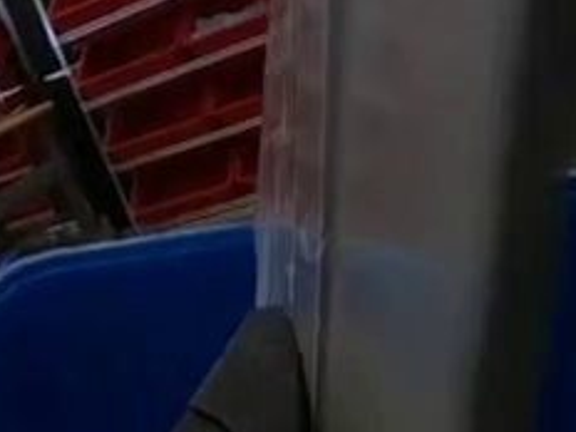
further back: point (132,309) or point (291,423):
point (132,309)
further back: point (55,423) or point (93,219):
point (93,219)
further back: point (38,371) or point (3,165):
point (3,165)
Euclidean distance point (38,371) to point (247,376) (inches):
21.1
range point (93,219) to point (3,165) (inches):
20.1
